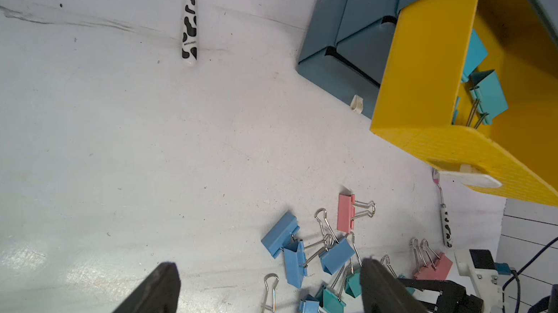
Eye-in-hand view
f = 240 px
Question: Work out how much the end effector should move sideways and vertically to point at the cow-pattern handle at (189, 45). Report lengths in inches.
Answer: 3.1 inches to the left and 2.0 inches up

Question: How far forward until the jaws are level with the blue clip at (285, 228) (inches)?
Answer: about 6.3 inches

Question: What's the sideways correction so the jaws line up with the blue clip at (285, 228) (inches)?
Answer: 1.1 inches to the right

